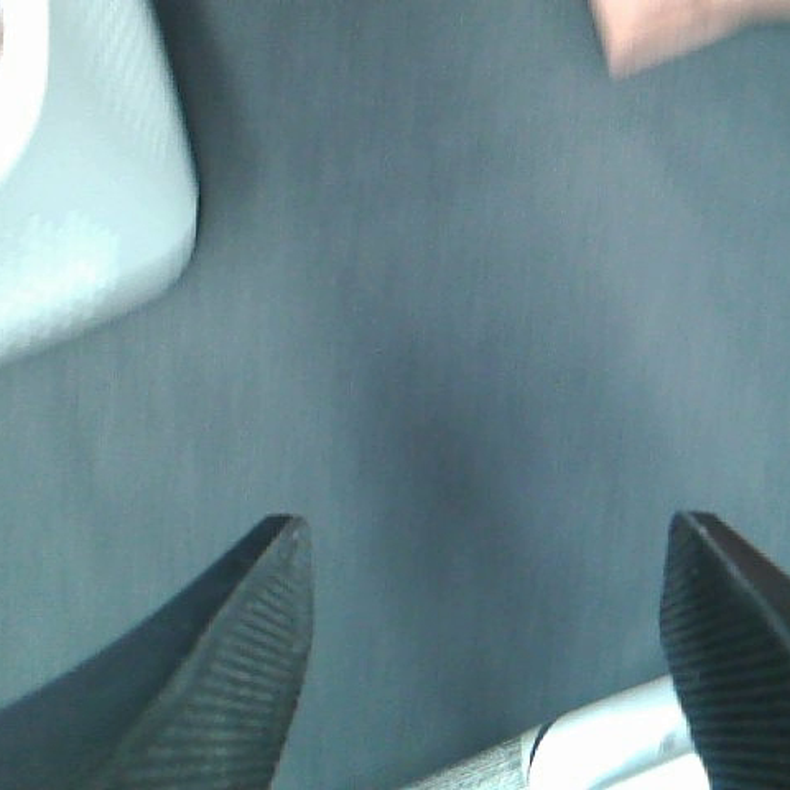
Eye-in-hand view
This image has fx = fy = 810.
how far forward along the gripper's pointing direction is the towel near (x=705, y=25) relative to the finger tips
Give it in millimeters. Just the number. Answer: 376
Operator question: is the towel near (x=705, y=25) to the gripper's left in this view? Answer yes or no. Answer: no
